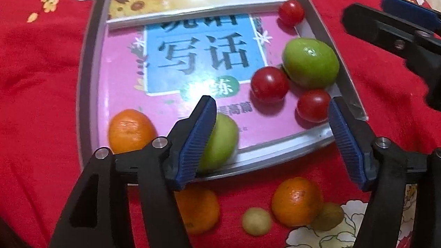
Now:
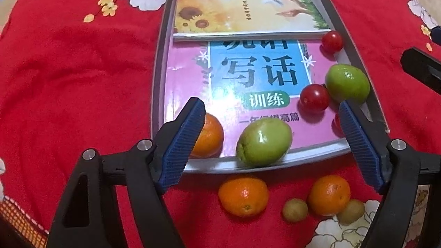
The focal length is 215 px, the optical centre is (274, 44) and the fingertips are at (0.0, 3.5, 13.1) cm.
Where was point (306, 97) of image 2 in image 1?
[257, 84]
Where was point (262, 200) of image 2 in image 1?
[209, 214]
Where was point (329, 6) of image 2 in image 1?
out of view
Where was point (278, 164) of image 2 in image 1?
[228, 169]
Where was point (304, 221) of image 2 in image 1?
[269, 233]
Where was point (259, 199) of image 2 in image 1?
[205, 214]
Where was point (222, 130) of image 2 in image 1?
[155, 130]
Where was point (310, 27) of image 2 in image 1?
out of view
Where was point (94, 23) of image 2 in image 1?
[36, 21]
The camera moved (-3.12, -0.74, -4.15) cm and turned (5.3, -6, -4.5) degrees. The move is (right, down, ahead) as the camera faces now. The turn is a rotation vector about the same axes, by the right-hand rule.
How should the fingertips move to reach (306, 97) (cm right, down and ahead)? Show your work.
Match in image 1: (257, 84)
Lens distortion: small
Without the rotation = (257, 84) rotated by (-5.3, 6, 4.5) degrees = (275, 104)
Parallax in x = 275 - 306 = -31 px
Pixels from centre = 275 - 274 = 1 px
Depth = (focal length * move right - pixels from centre * move ahead) / parallax = (215 * (-3.12) - 1 * (-4.15)) / (-31) = (-670.8 - (-4.15)) / (-31) = -666.65 / (-31) = 21.5 cm
Right of the camera = (x - centre x) * depth / focal length = (306 - 274) * 21.5 / 215 = 3.2 cm
Down from the camera = (y - centre y) * depth / focal length = (97 - 44) * 21.5 / 215 = 5.3 cm
From the fingertips = (right, down, depth) - fingertips = (3.2, 5.3, 21.5) - (0.0, 3.5, 13.1) = (3.2, 1.8, 8.4) cm
Is that point where the fingertips would close? no
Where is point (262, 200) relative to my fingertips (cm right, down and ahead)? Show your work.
Match in image 1: (209, 214)
Lens distortion: too large to triangulate
Estimated depth ≈ 13.5 cm
Right of the camera ≈ -0.9 cm
Down from the camera ≈ 12.1 cm
From the fingertips = (right, down, depth) - fingertips = (-0.9, 12.1, 13.5) - (0.0, 3.5, 13.1) = (-0.9, 8.6, 0.4) cm
Is that point where the fingertips would close? no
